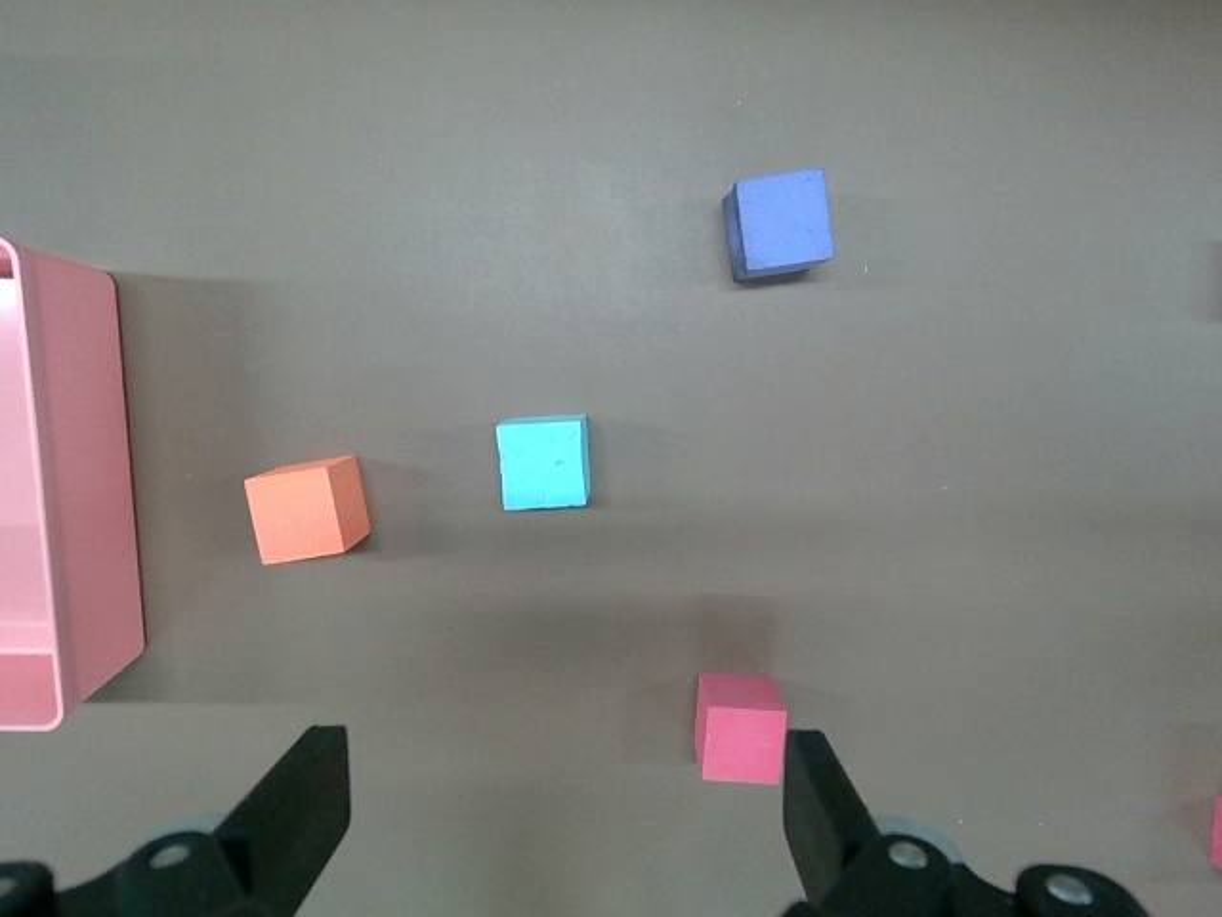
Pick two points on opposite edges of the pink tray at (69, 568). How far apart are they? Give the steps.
Physical size ≈ 30.3 cm
Opposite edges: (72, 264), (72, 709)
Apparent size = 709 − 264 = 445 px
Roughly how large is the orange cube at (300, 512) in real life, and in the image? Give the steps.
Physical size ≈ 7.6 cm
Opposite edges: (252, 522), (362, 500)
Apparent size = √((362 − 252)² + (522 − 500)²) = 112 px
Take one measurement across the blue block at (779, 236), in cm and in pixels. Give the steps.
Physical size ≈ 6.3 cm
Opposite edges: (771, 177), (785, 273)
Apparent size = √((785 − 771)² + (273 − 177)²) = 97 px
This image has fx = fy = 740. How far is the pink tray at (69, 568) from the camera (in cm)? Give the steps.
Distance from the camera = focal length × physical size ÷ apparent size = 740 × 30.3 ÷ 445 = 50.4 cm
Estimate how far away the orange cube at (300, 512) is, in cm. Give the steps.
Distance from the camera = focal length × physical size ÷ apparent size = 740 × 7.6 ÷ 112 = 50.2 cm
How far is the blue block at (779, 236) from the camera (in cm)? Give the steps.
Distance from the camera = focal length × physical size ÷ apparent size = 740 × 6.3 ÷ 97 = 48.1 cm
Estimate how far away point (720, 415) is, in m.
0.56
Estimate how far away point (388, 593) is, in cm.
58.6
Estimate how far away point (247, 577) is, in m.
0.58
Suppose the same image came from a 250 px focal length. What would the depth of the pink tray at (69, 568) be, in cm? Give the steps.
Distance from the camera = focal length × physical size ÷ apparent size = 250 × 30.3 ÷ 445 = 17.0 cm
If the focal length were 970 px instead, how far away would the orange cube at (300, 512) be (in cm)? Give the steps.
Distance from the camera = focal length × physical size ÷ apparent size = 970 × 7.6 ÷ 112 = 65.8 cm
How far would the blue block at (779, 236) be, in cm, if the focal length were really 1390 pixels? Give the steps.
Distance from the camera = focal length × physical size ÷ apparent size = 1390 × 6.3 ÷ 97 = 90.3 cm
